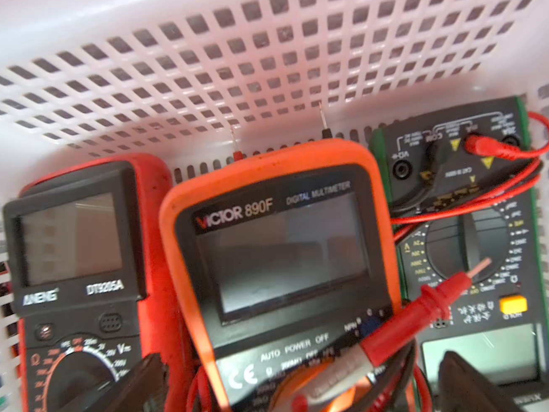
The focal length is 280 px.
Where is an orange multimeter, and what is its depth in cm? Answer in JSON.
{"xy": [278, 244], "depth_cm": 10.3}
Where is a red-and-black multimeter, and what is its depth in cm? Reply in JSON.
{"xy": [97, 310], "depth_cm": 13.0}
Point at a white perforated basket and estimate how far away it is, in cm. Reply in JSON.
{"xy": [114, 59], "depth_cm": 11.4}
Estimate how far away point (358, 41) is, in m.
0.130
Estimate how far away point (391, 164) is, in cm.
15.0
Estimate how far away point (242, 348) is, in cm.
10.3
